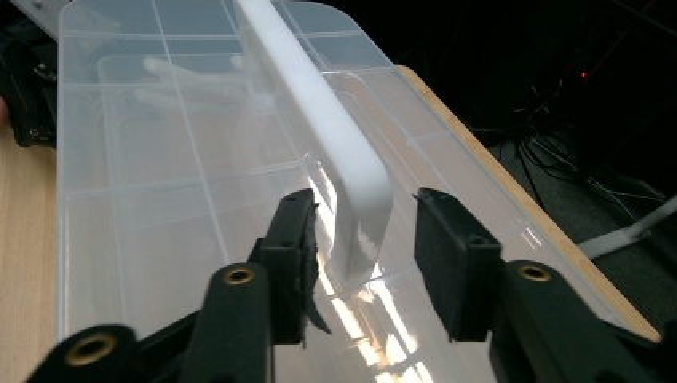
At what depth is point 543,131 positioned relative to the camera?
1.775 meters

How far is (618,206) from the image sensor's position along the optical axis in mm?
1526

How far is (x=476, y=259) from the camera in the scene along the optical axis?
73 mm

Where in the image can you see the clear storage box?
(160, 160)

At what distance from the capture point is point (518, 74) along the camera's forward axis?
4.564ft

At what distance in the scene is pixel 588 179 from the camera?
1.595 m

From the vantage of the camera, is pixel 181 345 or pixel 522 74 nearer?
pixel 181 345

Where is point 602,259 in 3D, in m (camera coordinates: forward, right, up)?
(1.310, 1.012, -0.254)

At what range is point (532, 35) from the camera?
129.2cm

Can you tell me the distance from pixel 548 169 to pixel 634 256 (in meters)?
0.475

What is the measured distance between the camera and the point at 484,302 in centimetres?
7.6

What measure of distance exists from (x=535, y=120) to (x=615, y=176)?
452 millimetres

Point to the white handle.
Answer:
(320, 120)

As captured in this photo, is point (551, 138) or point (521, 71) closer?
point (521, 71)

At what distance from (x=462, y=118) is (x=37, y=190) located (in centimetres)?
160.8

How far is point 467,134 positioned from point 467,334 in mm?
481

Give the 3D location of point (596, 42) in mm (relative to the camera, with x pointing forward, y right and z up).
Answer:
(1529, 1153, 670)

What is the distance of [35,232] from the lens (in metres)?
0.285
